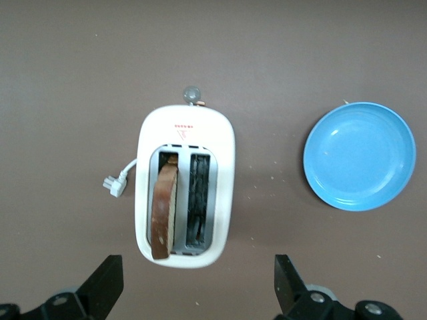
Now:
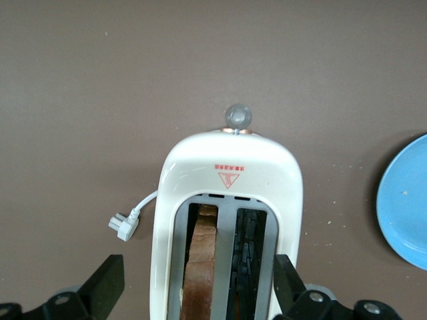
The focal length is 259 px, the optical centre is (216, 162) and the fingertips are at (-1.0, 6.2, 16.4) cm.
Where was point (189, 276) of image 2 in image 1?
[156, 186]
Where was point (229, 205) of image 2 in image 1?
[185, 151]
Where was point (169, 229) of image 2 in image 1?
[146, 168]
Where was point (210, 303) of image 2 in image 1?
[169, 200]
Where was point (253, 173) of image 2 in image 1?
[199, 129]
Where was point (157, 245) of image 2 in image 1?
[139, 180]
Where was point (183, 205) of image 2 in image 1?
[155, 152]
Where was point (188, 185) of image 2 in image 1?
[157, 139]
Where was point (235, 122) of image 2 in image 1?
[190, 98]
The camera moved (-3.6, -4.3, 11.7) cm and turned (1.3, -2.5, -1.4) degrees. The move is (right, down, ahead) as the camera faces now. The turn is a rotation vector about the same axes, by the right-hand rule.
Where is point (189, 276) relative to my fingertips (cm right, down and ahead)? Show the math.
Same point in image 1: (156, 186)
Lens distortion: small
Without the rotation = (156, 186) rotated by (-1.3, 2.5, 1.4) degrees = (167, 190)
Parallax in y = 190 - 276 = -86 px
Pixels from centre = 190 - 162 = 28 px
Depth = (focal length * move down - pixels from centre * move ahead) / parallax = (259 * (-4.3) - 28 * 11.7) / (-86) = (-1113.7 - 327.6) / (-86) = -1441.3 / (-86) = 16.8 cm
Right of the camera = (x - centre x) * depth / focal length = (189 - 216) * 16.8 / 259 = -1.8 cm
Down from the camera = (y - centre y) * depth / focal length = (276 - 162) * 16.8 / 259 = 7.4 cm
Offset = (right, down, depth) - fingertips = (-1.8, 7.4, 16.8) - (-1.0, 6.2, 16.4) = (-0.8, 1.2, 0.4) cm
Would closing now pinch that exact spot? maybe
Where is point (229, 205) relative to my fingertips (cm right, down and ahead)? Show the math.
Same point in image 1: (185, 151)
Lens distortion: small
Without the rotation = (185, 151) rotated by (-1.3, 2.5, 1.4) degrees = (197, 156)
Parallax in y = 156 - 205 = -49 px
Pixels from centre = 156 - 162 = -6 px
Depth = (focal length * move down - pixels from centre * move ahead) / parallax = (259 * (-4.3) - (-6) * 11.7) / (-49) = (-1113.7 - (-70.2)) / (-49) = -1043.5 / (-49) = 21.3 cm
Right of the camera = (x - centre x) * depth / focal length = (229 - 216) * 21.3 / 259 = 1.1 cm
Down from the camera = (y - centre y) * depth / focal length = (205 - 162) * 21.3 / 259 = 3.5 cm
Offset = (right, down, depth) - fingertips = (1.1, 3.5, 21.3) - (-1.0, 6.2, 16.4) = (2.1, -2.7, 4.9) cm
Would closing now pinch that exact spot? no
